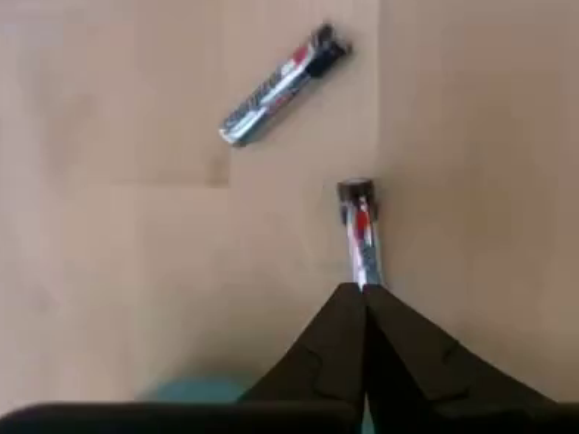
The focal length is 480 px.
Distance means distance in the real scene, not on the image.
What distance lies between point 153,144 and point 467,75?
0.095 m

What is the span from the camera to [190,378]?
0.172 meters

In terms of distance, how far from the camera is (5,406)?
211 millimetres

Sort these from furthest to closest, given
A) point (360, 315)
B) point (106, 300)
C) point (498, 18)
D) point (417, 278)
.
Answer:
point (106, 300)
point (417, 278)
point (498, 18)
point (360, 315)

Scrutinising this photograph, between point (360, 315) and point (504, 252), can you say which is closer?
point (360, 315)

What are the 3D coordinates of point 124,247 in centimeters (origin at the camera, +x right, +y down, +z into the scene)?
(-5.6, 1.1, 16.7)

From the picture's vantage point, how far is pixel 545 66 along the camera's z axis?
0.111 meters

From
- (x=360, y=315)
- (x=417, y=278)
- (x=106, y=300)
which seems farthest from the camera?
(x=106, y=300)

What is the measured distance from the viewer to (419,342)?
0.073m

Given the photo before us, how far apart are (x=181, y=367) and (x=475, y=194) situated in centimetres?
11.6

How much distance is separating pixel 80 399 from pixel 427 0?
189 millimetres

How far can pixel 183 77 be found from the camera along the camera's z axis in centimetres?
14.4

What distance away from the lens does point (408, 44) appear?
0.120 meters

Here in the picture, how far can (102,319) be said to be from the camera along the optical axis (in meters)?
0.179

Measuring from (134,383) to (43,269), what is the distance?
0.054m

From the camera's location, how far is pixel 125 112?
6.04 inches

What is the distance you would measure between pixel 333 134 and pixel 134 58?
6.6 centimetres

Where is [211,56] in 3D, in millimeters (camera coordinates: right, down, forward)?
(-22, -46, 139)

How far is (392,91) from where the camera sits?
0.409 feet

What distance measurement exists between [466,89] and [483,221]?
0.116ft

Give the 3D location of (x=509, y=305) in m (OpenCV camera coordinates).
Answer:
(0.061, 0.025, 0.128)

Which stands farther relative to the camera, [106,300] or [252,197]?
[106,300]
